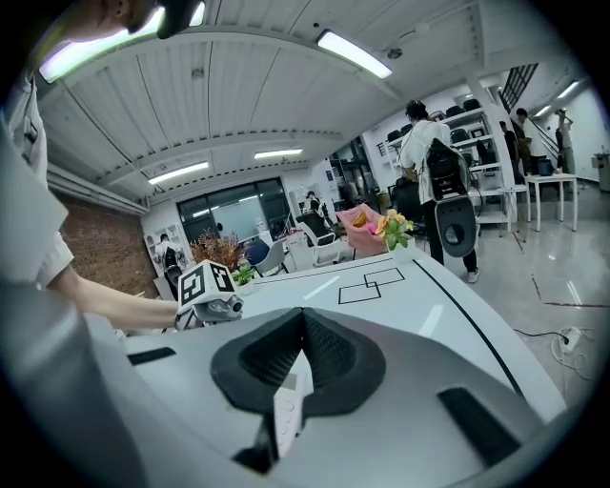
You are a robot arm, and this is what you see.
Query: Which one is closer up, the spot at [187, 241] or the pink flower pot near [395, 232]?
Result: The pink flower pot near [395, 232].
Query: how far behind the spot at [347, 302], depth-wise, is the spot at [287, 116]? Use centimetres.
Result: 198 centimetres.
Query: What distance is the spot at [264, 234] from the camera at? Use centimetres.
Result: 437 centimetres.
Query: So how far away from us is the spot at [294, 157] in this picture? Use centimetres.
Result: 436 centimetres.
